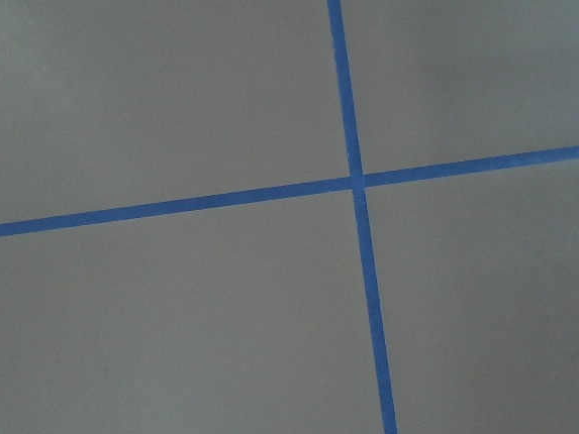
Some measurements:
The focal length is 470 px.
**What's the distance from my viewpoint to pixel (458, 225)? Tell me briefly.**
Roughly 0.354 meters.

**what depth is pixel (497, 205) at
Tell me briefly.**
0.353 meters.

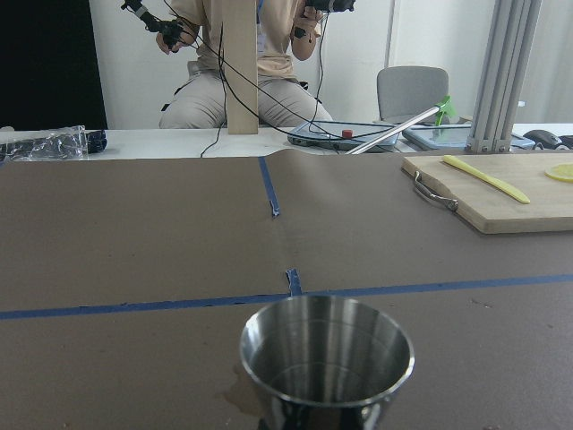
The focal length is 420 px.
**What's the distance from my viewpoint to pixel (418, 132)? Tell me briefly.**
Roughly 1.199 meters.

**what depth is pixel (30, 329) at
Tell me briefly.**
0.295 meters.

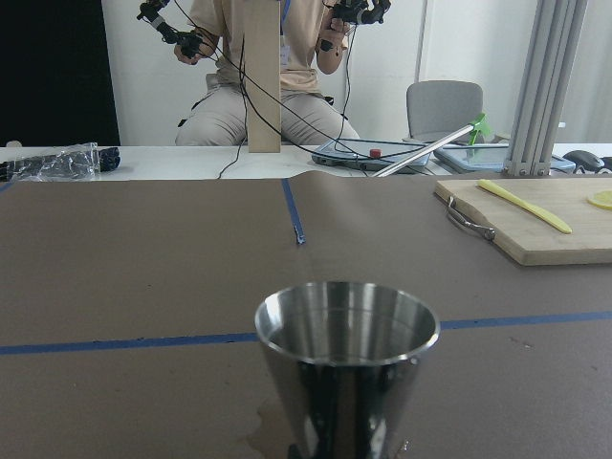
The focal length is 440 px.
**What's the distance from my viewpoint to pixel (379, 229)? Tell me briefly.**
Roughly 0.518 meters.

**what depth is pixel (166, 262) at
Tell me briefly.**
0.436 meters.

